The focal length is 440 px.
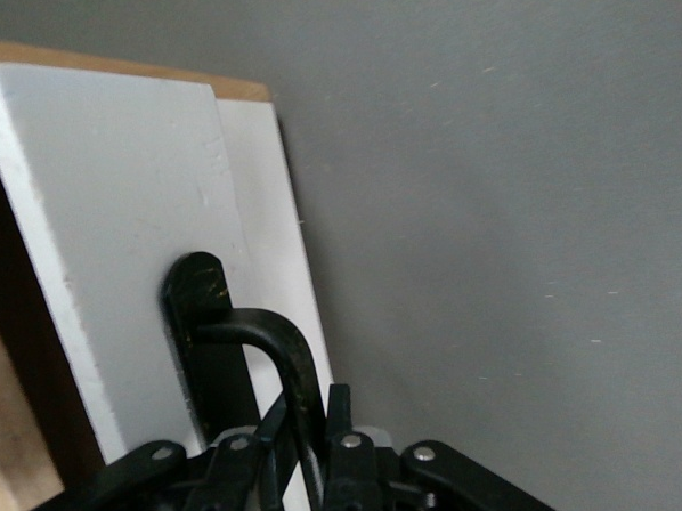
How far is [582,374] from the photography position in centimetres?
27.3

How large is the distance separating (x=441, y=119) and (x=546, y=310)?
132 millimetres

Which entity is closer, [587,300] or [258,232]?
[258,232]

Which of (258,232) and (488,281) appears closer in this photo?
(258,232)

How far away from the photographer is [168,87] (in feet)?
0.558

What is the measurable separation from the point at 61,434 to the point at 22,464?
0.011 meters

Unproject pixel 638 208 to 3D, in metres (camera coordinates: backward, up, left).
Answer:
(-0.239, 0.026, -0.162)

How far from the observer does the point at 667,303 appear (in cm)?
24.8

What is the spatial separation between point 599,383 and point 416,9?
0.247 meters

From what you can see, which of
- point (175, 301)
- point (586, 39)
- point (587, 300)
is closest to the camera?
point (175, 301)

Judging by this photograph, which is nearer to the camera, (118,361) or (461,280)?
(118,361)

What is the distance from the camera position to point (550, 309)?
267 mm

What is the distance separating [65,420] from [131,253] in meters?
0.049

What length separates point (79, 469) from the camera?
0.395 feet

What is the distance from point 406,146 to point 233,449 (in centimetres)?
19.9

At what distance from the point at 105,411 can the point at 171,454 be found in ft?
0.081

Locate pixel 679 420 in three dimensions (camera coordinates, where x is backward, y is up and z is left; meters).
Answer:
(-0.264, -0.100, -0.206)

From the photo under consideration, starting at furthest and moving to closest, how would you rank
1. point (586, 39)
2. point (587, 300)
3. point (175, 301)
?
point (587, 300) > point (586, 39) > point (175, 301)

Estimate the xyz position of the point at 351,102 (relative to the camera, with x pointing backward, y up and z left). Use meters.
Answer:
(-0.264, 0.091, -0.007)

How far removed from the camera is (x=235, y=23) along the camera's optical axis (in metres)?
0.269

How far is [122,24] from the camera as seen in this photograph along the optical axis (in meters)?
0.289

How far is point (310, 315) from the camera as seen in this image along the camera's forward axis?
0.277 m

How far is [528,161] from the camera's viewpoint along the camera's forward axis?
0.247 m
